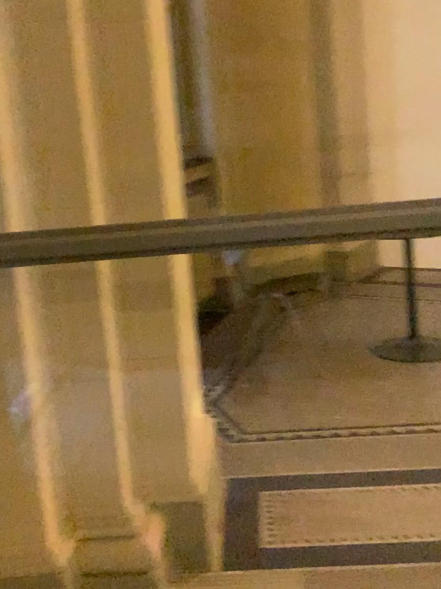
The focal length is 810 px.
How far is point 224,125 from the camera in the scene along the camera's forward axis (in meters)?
1.79

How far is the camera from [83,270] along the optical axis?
2.30 m

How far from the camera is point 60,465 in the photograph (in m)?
2.37

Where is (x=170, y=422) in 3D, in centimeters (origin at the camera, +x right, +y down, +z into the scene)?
(-16, 42, 268)

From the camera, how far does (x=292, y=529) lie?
2.78 m

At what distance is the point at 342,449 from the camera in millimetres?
3305

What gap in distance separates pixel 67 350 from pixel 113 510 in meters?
0.54

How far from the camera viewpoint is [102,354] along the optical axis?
240cm

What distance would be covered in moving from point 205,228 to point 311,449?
173 centimetres

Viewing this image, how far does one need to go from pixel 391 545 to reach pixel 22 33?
1.91m

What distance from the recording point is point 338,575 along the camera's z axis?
2.51 m

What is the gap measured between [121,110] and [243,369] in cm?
216

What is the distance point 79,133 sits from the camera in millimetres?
2213

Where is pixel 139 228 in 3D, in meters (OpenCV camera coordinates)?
(-0.18, -0.15, 1.83)

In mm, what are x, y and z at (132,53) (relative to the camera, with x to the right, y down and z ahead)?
(-255, -698, 2289)

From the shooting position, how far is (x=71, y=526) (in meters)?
2.42
